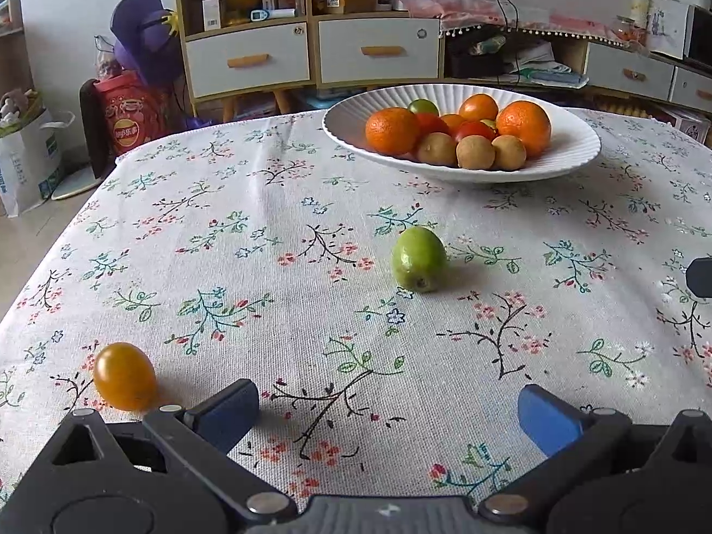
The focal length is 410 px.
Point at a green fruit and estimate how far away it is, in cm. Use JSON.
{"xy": [418, 259], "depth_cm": 18.7}
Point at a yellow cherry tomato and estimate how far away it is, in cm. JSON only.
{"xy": [124, 376], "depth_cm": 13.4}
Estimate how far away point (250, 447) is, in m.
0.135
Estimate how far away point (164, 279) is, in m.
0.209
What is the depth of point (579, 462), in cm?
7.1
